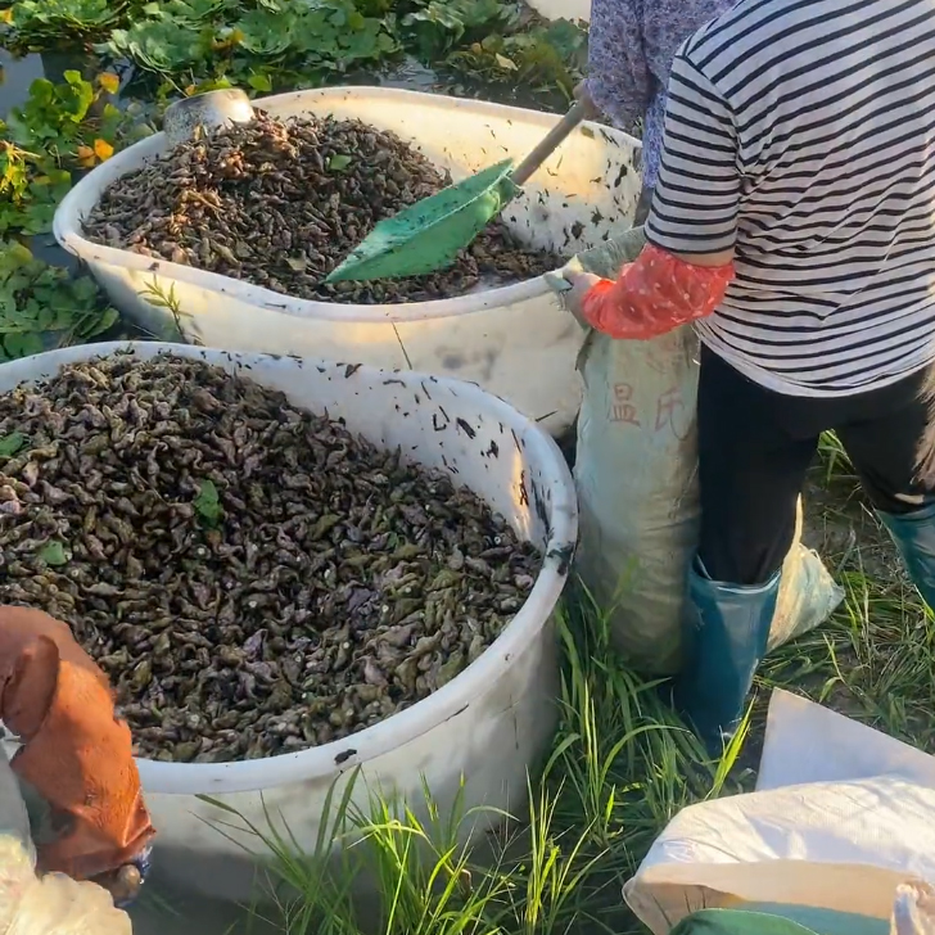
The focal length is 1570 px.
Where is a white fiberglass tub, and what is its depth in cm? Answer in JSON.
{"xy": [424, 329], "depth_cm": 353.9}
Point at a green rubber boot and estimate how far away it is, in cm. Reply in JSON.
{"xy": [723, 653], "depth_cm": 299.0}
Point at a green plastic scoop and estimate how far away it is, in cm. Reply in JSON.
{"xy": [446, 218], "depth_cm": 359.9}
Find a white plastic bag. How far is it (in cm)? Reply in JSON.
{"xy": [655, 491], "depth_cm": 294.3}
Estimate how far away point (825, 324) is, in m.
2.54
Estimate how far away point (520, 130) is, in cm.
425.0
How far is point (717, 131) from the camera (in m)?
2.29
